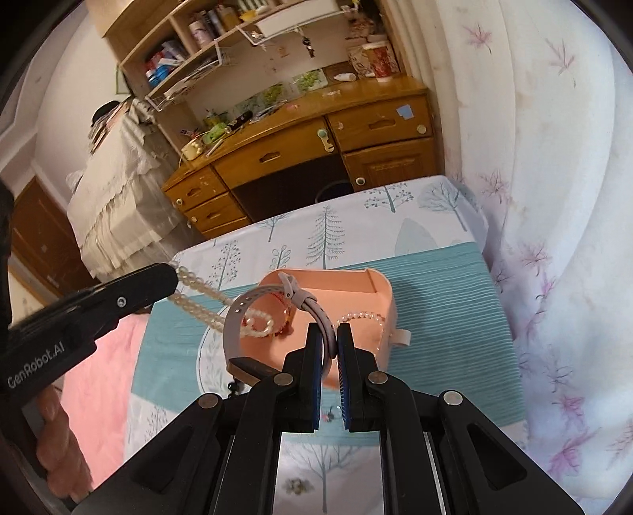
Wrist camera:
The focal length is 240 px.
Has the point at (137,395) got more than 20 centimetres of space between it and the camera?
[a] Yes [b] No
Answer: [a] Yes
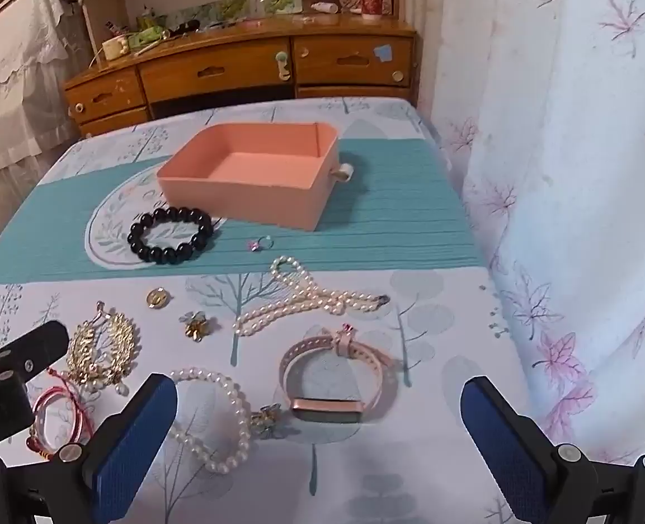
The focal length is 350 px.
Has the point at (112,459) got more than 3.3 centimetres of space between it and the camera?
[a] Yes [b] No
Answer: [a] Yes
